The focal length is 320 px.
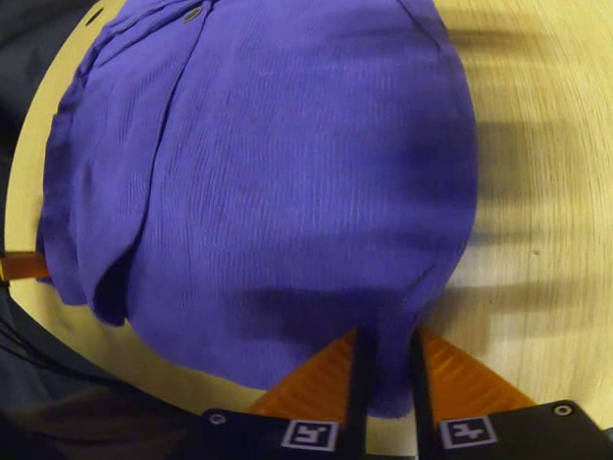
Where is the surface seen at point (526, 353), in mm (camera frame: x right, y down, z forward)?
(101, 72, 113)

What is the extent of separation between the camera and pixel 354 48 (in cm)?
14.4

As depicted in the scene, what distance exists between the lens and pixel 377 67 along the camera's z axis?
0.453 feet

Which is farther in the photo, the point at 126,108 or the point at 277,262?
the point at 126,108

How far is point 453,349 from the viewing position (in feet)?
0.352

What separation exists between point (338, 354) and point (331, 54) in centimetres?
16.8

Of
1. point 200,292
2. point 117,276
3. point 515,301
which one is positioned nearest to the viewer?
point 515,301

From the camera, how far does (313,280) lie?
142mm

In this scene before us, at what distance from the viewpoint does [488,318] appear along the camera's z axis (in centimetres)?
12.2

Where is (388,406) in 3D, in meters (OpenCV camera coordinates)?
(0.033, 0.097, 0.125)

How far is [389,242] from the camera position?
5.17 inches

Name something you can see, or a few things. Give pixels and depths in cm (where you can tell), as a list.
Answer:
- sleeve [111, 146]
- garment [278, 146]: 15.1 cm

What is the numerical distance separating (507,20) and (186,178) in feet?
0.726

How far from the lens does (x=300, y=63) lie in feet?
0.502

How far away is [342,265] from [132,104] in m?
0.203

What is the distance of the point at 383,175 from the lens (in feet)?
0.437

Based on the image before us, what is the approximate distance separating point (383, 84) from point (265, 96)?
0.064m

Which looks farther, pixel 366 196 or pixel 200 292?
pixel 200 292
